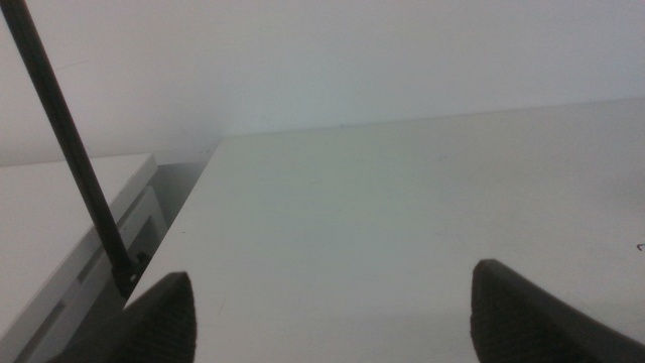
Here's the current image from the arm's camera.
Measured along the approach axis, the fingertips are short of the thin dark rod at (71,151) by 32 centimetres.
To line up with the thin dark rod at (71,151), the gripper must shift left.
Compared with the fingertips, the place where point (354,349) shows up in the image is lower.
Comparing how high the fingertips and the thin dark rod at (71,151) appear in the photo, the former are lower.
